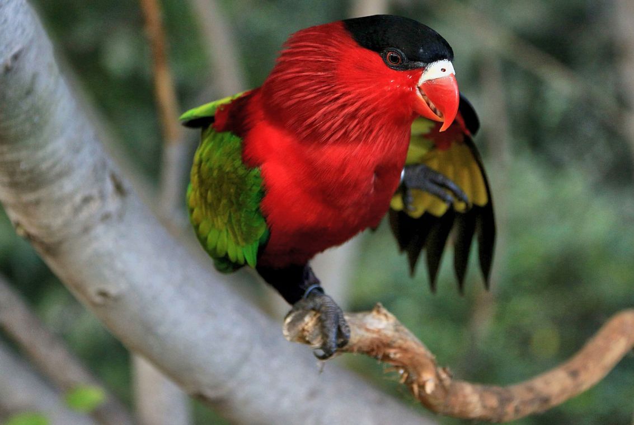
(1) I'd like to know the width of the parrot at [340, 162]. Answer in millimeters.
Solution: 133
